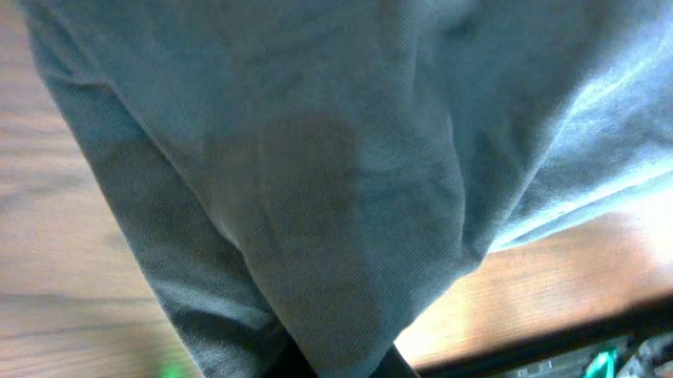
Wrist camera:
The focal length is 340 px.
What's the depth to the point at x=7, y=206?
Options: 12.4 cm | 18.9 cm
12.4 cm
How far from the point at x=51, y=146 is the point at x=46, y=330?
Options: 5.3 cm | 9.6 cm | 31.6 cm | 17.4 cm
9.6 cm
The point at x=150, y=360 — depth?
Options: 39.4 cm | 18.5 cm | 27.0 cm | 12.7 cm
18.5 cm
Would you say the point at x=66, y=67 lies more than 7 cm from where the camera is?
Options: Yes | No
Yes
